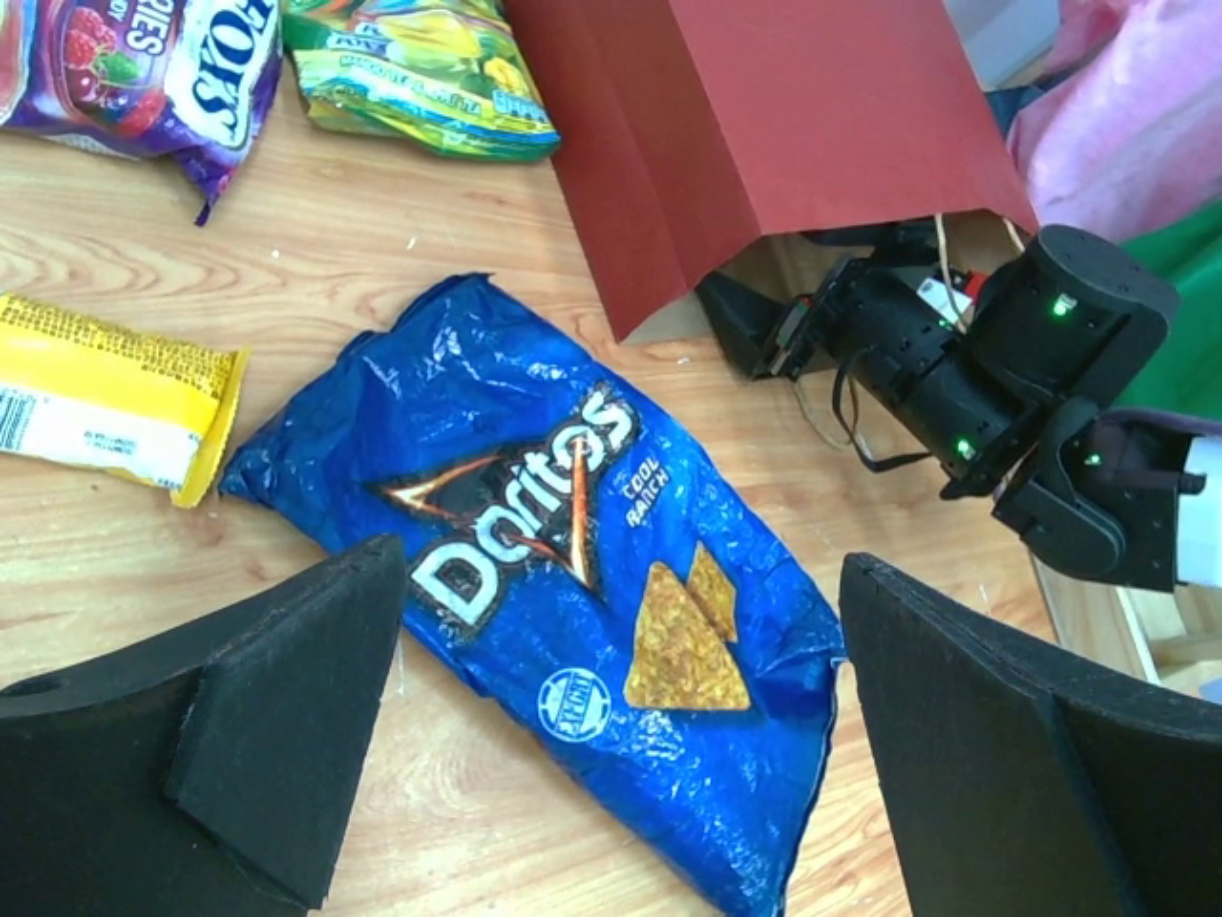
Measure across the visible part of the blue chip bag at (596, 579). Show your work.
Actual size ≈ 29.3 cm
Edges: (337, 360), (822, 771)
Size in pixels = √((822 − 337)² + (771 − 360)²) = 636 px
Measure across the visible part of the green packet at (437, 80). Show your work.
Actual size ≈ 12.0 cm
Edges: (298, 80), (531, 80)
Size in pixels = 531 − 298 = 233 px
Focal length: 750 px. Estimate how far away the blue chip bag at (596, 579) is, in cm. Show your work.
Distance = focal length × actual size / size in pixels = 750 × 29.3 / 636 = 34.6 cm
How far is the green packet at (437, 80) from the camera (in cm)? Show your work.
Distance = focal length × actual size / size in pixels = 750 × 12.0 / 233 = 38.6 cm
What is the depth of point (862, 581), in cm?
13.5
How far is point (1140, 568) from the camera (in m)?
0.339
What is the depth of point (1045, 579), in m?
0.578
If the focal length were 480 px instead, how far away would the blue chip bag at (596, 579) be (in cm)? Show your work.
Distance = focal length × actual size / size in pixels = 480 × 29.3 / 636 = 22.1 cm
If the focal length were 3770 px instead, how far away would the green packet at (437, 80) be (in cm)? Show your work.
Distance = focal length × actual size / size in pixels = 3770 × 12.0 / 233 = 194.2 cm
